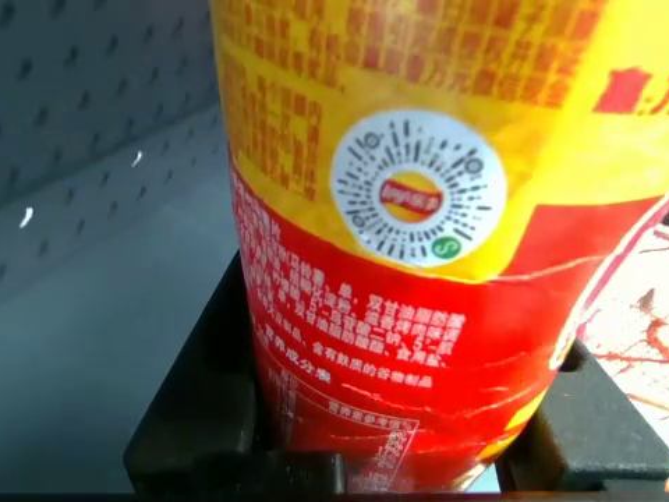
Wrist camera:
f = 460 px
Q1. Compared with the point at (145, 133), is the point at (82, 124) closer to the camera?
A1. yes

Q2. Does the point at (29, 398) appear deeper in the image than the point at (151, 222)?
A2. no

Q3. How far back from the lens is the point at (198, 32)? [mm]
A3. 298 millimeters

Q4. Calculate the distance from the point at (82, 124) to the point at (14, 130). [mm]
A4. 37 millimeters

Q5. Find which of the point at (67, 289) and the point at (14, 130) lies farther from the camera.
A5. the point at (67, 289)

